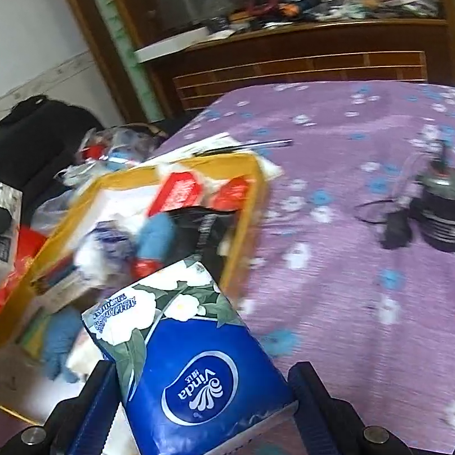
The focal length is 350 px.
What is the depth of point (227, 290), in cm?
24.6
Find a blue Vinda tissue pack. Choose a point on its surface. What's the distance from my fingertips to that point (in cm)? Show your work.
Where the fingertips would meet: pixel (204, 373), depth ~ 12.9 cm
Blue Vinda tissue pack: pixel (200, 387), depth ~ 10.2 cm
Forward = object depth - fingertip depth = 10.2 - 12.9 = -2.7 cm
Right of the fingertips ~ -0.1 cm
Down from the fingertips ~ -0.3 cm
Distance = sqrt(forward**2 + right**2 + down**2) = sqrt((-2.7)**2 + (-0.1)**2 + (-0.3)**2) = 2.7 cm
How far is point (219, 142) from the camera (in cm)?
50.7
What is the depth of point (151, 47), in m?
1.172
